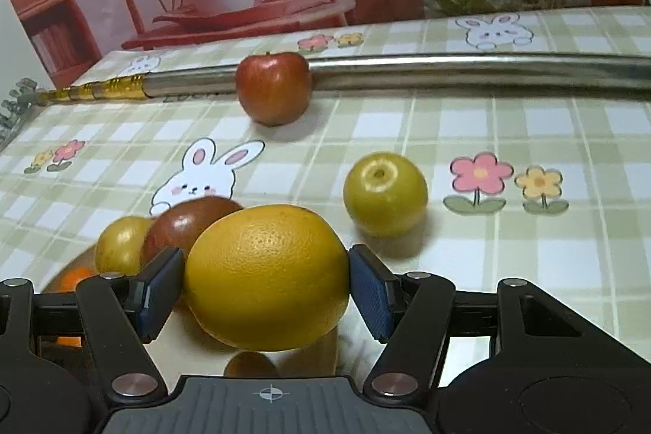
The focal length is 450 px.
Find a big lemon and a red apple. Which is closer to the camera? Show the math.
Big lemon: at (267, 277), depth ≈ 12.2 cm
Red apple: at (273, 88), depth ≈ 33.7 cm
Comparison: 12.2 < 33.7
Closer to the camera: big lemon
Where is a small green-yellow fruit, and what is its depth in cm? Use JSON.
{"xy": [384, 194], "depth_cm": 22.5}
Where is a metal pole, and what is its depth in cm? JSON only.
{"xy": [523, 70], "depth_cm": 29.2}
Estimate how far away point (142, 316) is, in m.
0.096
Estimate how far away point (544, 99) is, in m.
0.289
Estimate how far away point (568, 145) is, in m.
0.245
